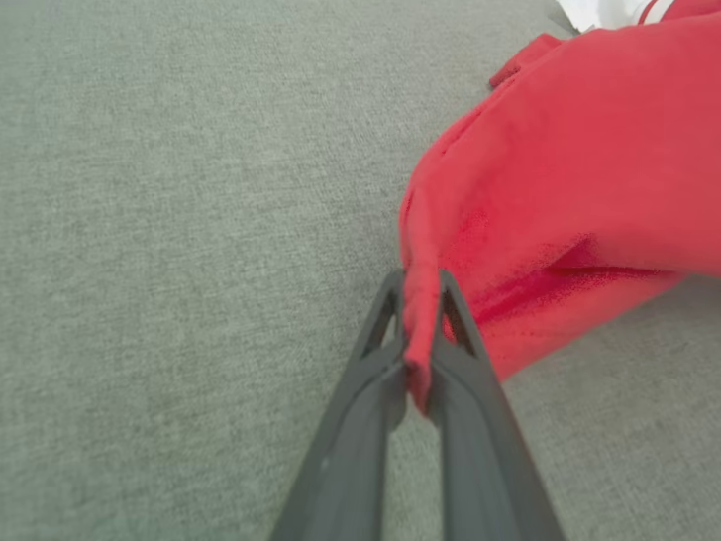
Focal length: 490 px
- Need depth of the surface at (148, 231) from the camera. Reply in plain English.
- Approximately 0.151 m.
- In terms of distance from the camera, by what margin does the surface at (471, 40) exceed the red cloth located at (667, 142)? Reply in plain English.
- 0.119 m more distance.
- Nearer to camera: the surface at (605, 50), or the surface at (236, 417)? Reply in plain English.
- Looks like the surface at (236, 417).
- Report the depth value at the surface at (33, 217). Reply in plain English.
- Looks like 0.150 m.
